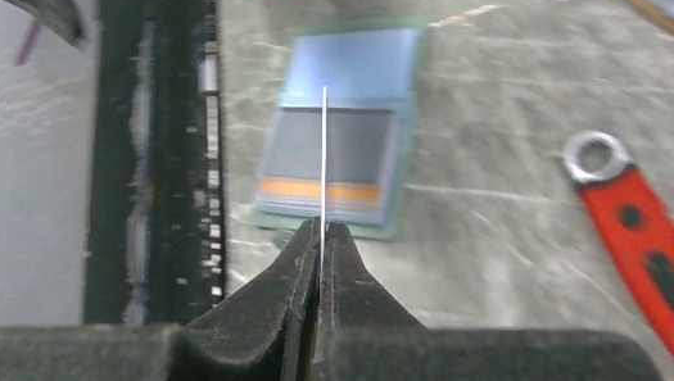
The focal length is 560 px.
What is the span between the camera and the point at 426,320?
325 mm

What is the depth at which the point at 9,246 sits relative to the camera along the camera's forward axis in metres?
0.466

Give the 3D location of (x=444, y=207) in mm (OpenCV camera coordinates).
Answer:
(66, 10, 342)

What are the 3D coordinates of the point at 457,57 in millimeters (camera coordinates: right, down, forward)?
(81, -90, 370)

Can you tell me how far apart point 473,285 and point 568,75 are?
14.2 centimetres

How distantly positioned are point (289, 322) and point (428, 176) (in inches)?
10.97

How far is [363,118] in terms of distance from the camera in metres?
0.364

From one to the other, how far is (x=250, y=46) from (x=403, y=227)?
200 millimetres

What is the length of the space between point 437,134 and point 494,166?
4.3 cm

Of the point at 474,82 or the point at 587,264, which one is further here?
the point at 474,82

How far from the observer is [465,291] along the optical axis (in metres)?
0.322

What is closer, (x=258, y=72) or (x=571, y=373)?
(x=571, y=373)

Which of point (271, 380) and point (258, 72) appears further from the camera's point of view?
point (258, 72)

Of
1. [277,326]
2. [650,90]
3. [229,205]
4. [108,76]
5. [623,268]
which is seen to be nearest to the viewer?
[277,326]

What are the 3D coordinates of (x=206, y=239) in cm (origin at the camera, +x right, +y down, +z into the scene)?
(-9.3, 3.4, 39.8)

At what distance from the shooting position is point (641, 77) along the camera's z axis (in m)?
0.321

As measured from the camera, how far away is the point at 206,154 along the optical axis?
16.65 inches

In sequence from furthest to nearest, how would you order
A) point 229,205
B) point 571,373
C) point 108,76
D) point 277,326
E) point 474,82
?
1. point 108,76
2. point 229,205
3. point 474,82
4. point 277,326
5. point 571,373

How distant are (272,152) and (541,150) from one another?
0.173m

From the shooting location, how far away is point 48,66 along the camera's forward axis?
524 mm

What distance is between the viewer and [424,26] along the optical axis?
1.271ft

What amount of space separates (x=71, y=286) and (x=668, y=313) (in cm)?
39.5

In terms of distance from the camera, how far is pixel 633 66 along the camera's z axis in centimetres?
32.5
